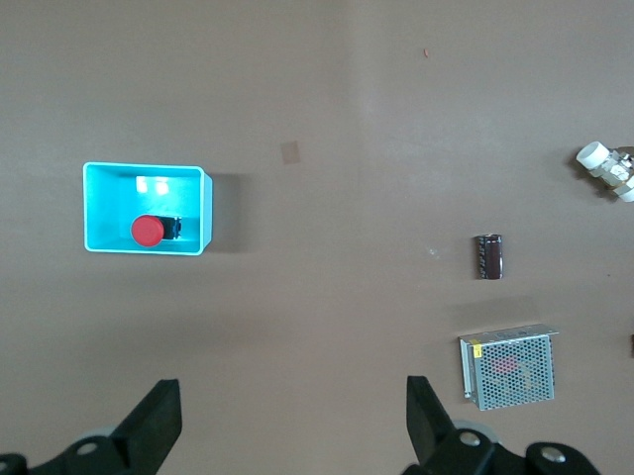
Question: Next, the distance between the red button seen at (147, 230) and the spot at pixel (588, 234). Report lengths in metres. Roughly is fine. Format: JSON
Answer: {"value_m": 0.61}

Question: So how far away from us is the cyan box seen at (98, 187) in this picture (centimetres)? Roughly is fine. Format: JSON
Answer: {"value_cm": 47}

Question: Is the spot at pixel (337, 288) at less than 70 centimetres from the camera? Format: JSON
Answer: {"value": true}

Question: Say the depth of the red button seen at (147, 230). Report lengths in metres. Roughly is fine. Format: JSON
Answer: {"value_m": 0.46}

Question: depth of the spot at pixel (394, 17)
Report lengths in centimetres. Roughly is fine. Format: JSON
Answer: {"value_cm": 52}

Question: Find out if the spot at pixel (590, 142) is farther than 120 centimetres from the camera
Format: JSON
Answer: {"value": false}

